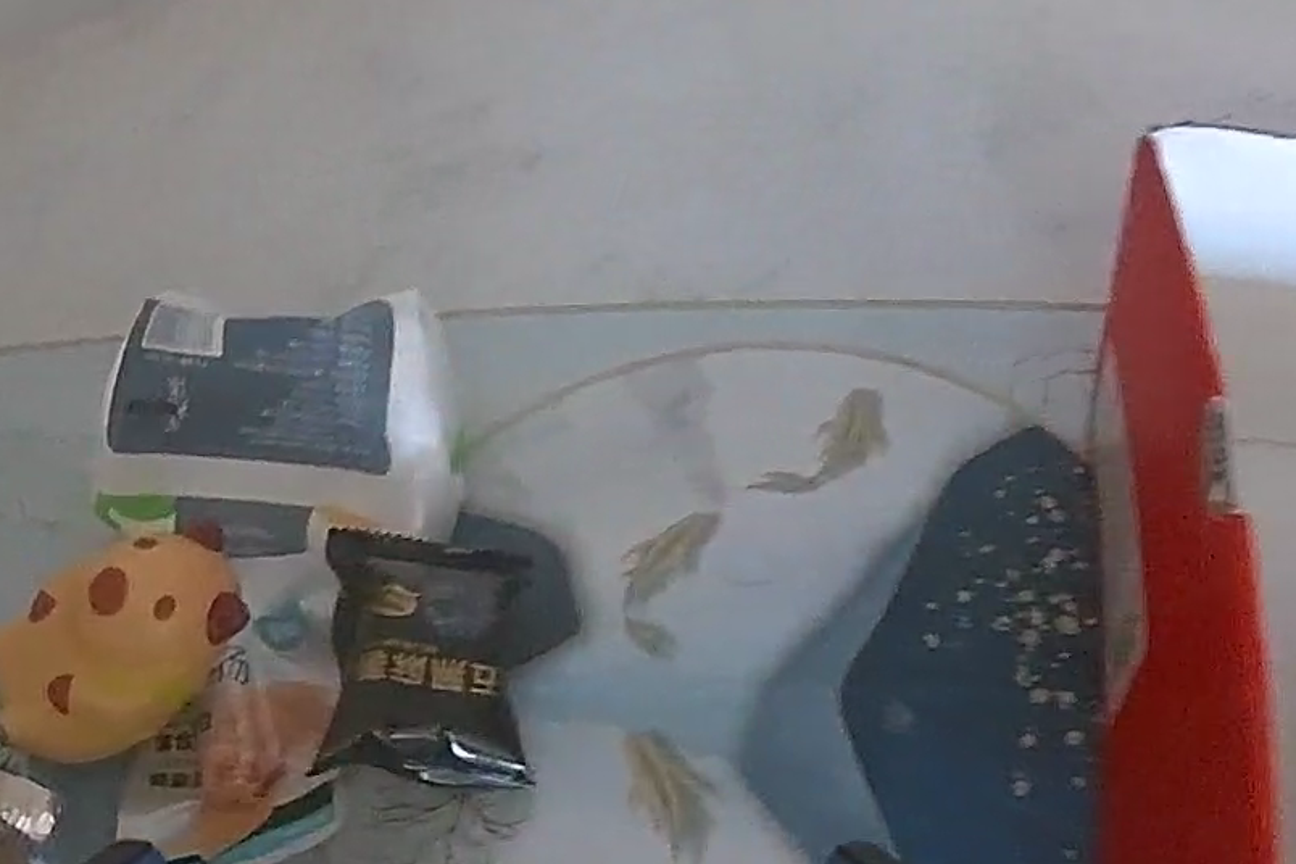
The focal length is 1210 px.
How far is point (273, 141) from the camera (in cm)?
51.1
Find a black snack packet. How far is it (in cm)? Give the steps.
Pixel: (423, 631)
Endpoints: (423, 781), (436, 546)
Size in the image = √((436 - 423)² + (781 - 546)²) = 235 px
Actual size ≈ 6.3 cm
Depth = focal length × actual size / size in the image = 1210 × 6.3 / 235 = 32.4 cm
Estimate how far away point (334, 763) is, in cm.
29.1
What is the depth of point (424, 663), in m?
0.295
